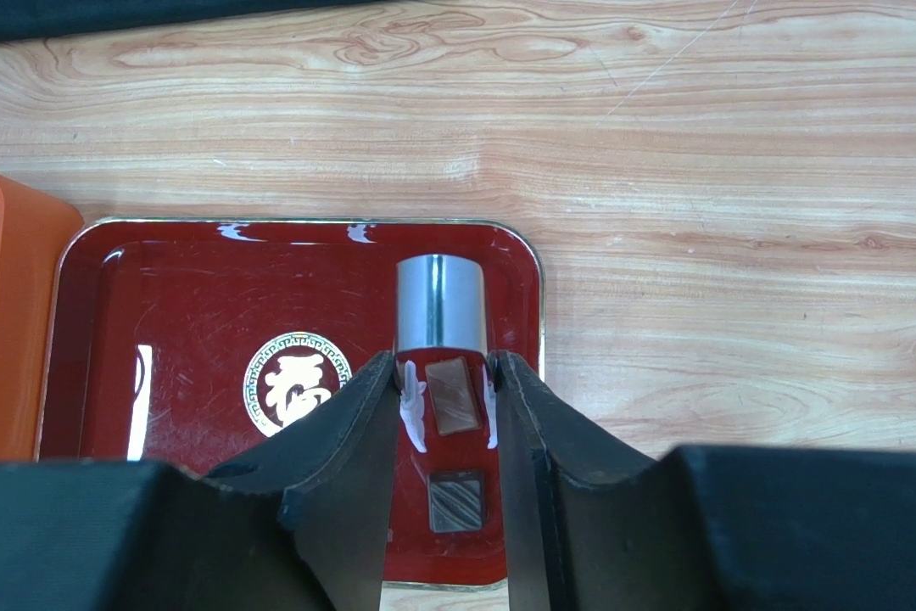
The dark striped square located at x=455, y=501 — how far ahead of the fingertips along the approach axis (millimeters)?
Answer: 8 mm.
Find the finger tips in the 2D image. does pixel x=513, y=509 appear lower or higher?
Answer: Lower.
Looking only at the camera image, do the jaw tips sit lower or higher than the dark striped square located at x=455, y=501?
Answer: Higher.
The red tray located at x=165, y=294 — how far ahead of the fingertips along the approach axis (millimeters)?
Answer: 101 mm.
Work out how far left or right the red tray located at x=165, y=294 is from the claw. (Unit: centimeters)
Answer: Left 14.5 cm.
